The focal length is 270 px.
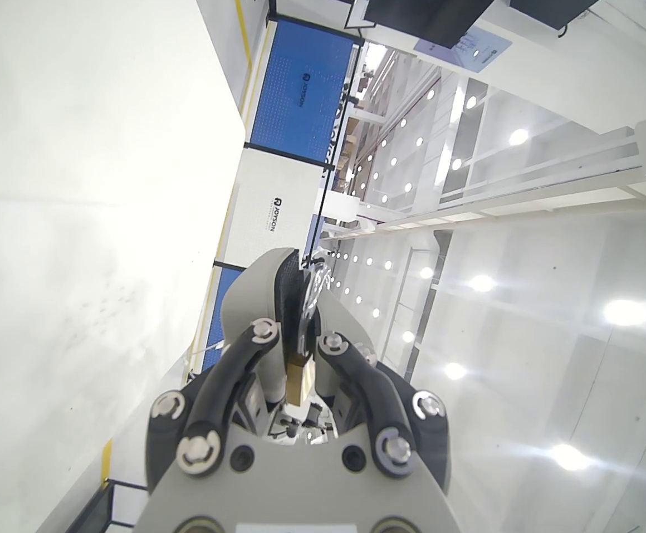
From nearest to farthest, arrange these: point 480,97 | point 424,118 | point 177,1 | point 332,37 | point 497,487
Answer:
point 177,1, point 332,37, point 497,487, point 480,97, point 424,118

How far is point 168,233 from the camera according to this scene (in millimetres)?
378

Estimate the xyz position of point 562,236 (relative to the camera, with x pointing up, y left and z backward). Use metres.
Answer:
(0.646, -5.130, -5.785)

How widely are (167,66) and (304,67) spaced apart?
11.134 feet

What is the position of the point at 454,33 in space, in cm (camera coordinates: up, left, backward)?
(182.9, -103.1, -207.3)

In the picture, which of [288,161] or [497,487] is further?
[497,487]

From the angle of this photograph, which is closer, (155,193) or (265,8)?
(155,193)

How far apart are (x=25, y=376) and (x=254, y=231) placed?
10.109 ft

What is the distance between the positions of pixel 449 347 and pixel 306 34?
7.34 m

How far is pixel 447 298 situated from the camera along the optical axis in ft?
25.07

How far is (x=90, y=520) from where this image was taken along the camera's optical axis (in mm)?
1518

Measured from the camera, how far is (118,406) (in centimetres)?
35.7

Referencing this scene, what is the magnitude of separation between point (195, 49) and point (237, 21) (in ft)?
8.17

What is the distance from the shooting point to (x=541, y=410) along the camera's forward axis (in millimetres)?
5098

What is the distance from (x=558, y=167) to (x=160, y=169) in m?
7.39

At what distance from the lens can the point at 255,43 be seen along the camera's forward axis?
2.65m

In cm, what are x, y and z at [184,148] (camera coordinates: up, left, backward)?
(16.6, 19.4, -36.0)

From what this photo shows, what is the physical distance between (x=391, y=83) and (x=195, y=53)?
1017.8 centimetres

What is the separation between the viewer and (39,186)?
0.515ft

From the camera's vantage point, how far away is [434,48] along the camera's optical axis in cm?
292.9

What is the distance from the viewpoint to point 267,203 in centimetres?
313.9

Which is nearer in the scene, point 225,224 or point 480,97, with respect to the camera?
point 225,224

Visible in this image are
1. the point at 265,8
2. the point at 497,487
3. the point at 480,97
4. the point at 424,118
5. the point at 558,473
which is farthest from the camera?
the point at 424,118
